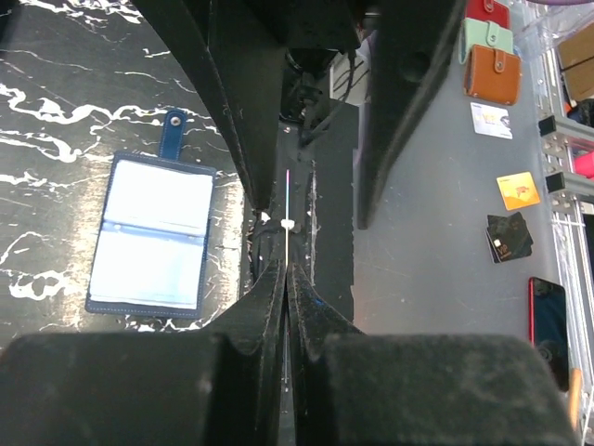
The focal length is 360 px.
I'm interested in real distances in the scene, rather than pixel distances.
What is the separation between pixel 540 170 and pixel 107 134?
0.670 m

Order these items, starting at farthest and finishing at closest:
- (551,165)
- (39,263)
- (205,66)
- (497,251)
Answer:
1. (551,165)
2. (497,251)
3. (39,263)
4. (205,66)

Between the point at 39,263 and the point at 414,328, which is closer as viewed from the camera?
the point at 39,263

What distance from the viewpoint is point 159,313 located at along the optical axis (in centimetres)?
34.9

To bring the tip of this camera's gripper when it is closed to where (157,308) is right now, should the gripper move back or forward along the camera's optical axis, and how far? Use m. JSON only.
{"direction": "forward", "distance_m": 0.200}

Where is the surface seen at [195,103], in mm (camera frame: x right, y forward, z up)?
(-108, 412, 139)

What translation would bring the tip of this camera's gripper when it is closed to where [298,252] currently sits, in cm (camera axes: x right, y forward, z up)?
(1.1, 27.3, -1.2)

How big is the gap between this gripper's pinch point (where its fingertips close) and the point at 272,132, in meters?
0.063

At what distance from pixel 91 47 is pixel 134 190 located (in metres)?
0.164

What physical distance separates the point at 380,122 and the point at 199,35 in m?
0.063

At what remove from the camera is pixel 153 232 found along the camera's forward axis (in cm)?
36.2

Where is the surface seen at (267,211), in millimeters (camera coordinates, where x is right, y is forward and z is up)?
(-26, 419, 17)

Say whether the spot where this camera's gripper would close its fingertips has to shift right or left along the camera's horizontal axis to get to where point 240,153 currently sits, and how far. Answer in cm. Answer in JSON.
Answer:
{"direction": "left", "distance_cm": 1.8}

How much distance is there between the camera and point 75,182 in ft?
1.143

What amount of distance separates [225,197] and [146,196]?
3.21 inches

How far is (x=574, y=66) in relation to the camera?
204.2cm

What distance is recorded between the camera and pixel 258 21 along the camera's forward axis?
0.138m

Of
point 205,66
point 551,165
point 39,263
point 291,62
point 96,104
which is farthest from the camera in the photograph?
point 551,165

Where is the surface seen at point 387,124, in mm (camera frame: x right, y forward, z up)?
(32, 118, 33)

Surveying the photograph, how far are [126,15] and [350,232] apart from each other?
1.178 ft

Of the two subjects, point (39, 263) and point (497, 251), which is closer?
point (39, 263)

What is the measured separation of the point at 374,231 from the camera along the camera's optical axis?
0.465 metres

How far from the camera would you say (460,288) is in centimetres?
49.9

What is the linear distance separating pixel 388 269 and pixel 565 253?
0.364m

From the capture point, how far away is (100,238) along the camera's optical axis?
1.129ft

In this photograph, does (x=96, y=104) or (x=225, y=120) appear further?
(x=96, y=104)

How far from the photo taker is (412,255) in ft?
1.573
